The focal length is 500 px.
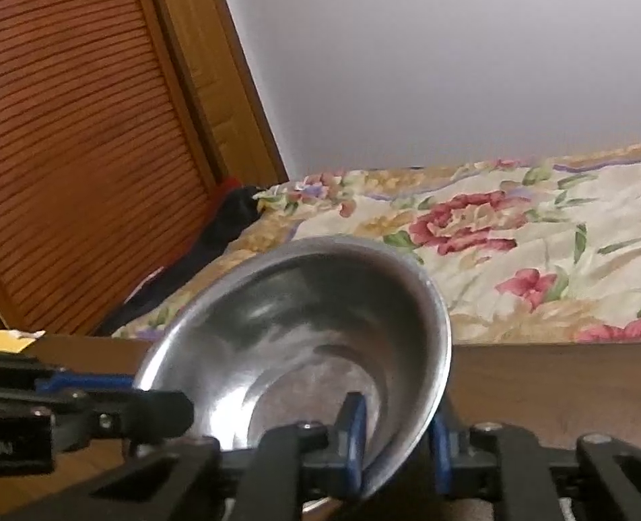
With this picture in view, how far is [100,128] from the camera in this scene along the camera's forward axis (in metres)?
1.107

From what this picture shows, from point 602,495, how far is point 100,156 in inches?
48.41

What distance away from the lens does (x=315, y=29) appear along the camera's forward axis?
6.681 feet

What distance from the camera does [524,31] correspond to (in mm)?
1619

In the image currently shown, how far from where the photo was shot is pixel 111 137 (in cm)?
113.1

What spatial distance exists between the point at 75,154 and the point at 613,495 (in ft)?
3.950

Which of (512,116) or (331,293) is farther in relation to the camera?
(512,116)

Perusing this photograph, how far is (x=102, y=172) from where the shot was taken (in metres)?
1.109

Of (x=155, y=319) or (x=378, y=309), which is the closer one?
(x=378, y=309)

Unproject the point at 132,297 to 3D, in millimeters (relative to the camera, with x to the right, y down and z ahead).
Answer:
(-441, 80, 1102)

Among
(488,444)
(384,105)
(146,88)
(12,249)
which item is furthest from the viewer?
(384,105)

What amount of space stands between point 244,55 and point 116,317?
1.616 meters

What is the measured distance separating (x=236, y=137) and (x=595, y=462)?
224.6cm

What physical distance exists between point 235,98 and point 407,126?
0.793 m

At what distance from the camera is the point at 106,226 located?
44.01 inches

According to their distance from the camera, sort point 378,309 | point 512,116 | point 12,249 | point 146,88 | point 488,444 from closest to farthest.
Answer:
point 488,444 → point 378,309 → point 12,249 → point 146,88 → point 512,116

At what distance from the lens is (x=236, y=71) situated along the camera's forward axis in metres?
2.189

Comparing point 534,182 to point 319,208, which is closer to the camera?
point 534,182

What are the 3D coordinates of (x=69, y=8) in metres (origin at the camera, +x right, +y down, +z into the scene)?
(-0.639, -0.615, 1.003)

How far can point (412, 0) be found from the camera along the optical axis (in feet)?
5.812

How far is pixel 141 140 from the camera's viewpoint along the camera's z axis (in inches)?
47.51

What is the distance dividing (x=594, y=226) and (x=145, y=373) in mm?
853

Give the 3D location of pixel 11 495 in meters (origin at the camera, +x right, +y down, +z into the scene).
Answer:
(-0.227, 0.157, 0.274)
